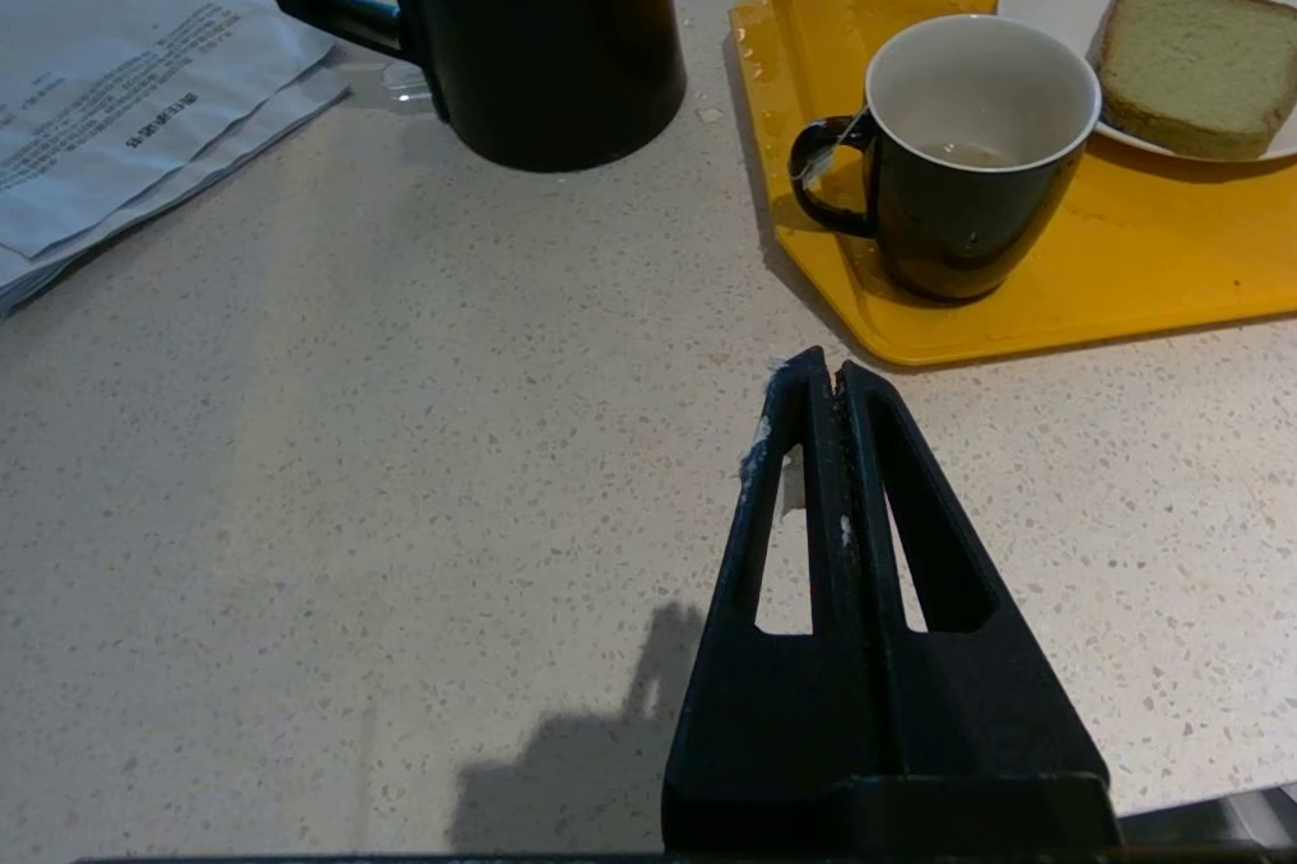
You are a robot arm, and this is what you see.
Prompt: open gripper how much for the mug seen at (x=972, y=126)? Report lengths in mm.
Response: 92 mm

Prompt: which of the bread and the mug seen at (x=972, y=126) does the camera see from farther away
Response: the bread

